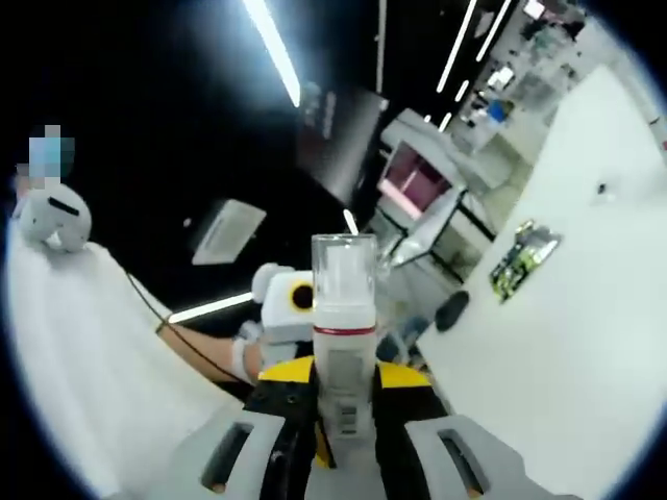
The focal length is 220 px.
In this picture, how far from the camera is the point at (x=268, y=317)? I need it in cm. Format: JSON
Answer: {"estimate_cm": 17.2}
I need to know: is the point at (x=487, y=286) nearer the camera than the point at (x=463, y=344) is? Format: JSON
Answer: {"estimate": false}
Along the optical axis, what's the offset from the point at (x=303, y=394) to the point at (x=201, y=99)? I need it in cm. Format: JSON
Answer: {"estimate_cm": 115.3}
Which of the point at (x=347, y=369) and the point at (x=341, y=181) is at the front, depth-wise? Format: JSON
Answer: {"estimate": "point at (x=347, y=369)"}
